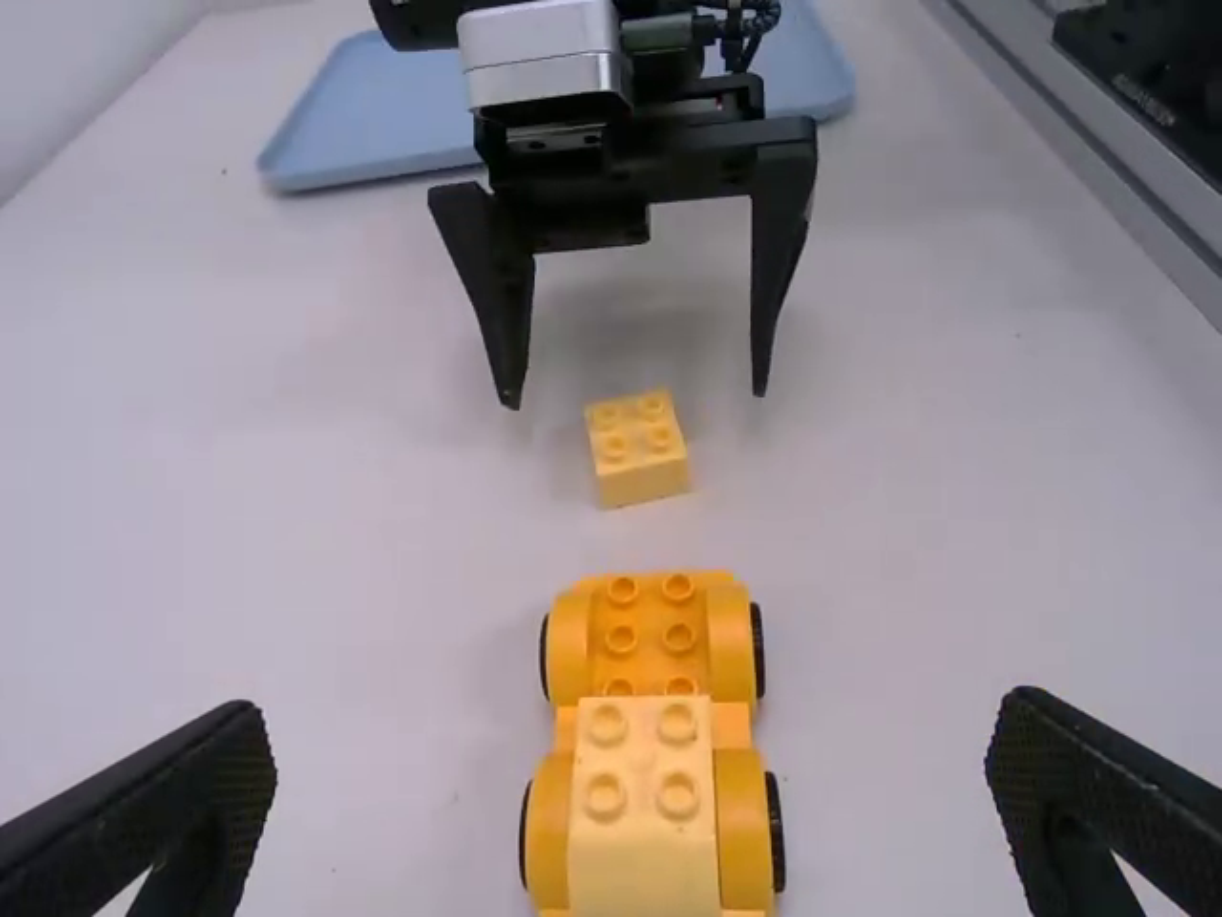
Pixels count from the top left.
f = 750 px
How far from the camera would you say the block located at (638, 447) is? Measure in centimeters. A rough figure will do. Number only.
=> 26
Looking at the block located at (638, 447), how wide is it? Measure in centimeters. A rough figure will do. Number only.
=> 3
